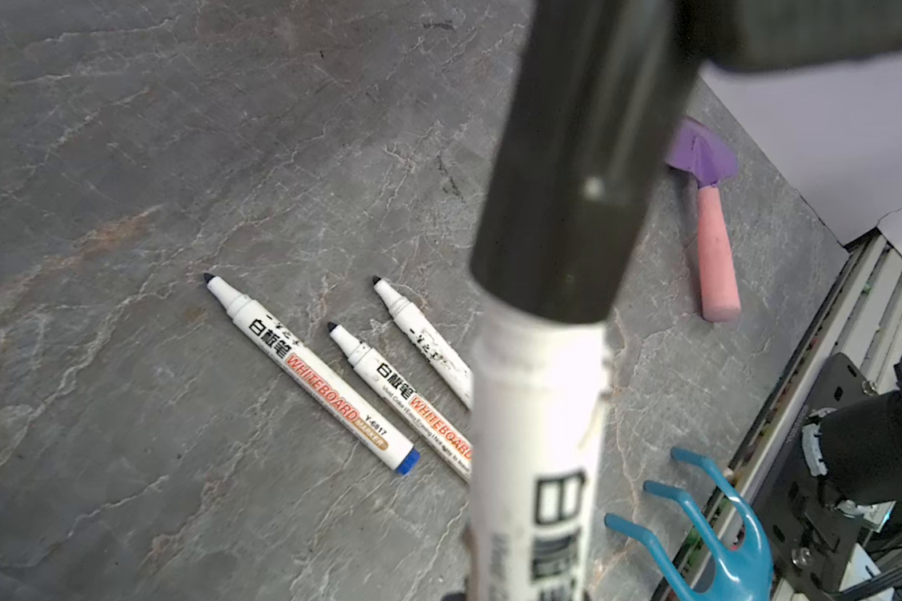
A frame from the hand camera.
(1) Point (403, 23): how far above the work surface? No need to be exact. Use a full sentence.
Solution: Measured up from the work surface, point (403, 23) is at 0 millimetres.
